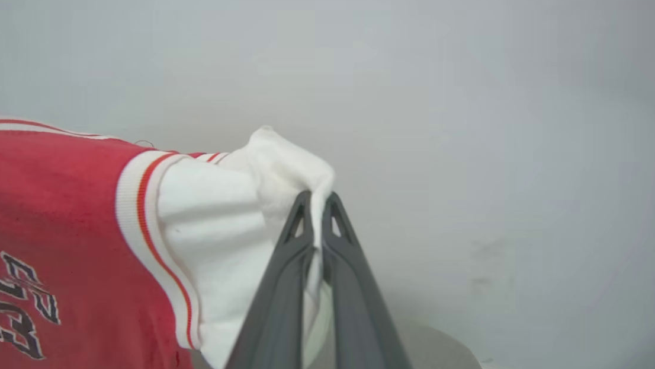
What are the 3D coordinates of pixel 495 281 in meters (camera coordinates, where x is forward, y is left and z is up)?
(0.661, -0.379, -0.219)

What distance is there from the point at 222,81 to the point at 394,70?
1.033 feet

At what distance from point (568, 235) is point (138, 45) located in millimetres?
925

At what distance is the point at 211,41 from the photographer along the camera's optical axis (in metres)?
0.506

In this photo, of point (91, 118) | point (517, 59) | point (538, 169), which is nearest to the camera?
point (517, 59)

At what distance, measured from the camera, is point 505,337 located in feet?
2.415

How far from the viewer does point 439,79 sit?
1.606ft

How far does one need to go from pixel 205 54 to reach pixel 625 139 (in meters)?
0.753

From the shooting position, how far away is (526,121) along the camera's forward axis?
1.647 feet

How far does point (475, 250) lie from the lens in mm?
631

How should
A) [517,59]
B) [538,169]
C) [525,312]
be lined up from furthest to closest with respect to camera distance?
[525,312]
[538,169]
[517,59]

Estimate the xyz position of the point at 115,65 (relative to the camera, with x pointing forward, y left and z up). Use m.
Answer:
(0.545, 0.424, 0.238)

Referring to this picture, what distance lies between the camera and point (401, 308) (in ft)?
2.403

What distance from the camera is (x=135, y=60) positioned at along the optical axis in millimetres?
536

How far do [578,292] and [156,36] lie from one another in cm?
103.0

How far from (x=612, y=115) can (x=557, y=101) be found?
95 millimetres

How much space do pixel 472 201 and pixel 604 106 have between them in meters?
0.259

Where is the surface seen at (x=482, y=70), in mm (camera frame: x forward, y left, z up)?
(476, -253, 186)

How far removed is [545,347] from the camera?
2.425 feet

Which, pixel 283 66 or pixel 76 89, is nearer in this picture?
pixel 283 66

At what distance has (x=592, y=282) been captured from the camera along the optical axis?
0.633 m

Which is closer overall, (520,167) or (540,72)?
(540,72)
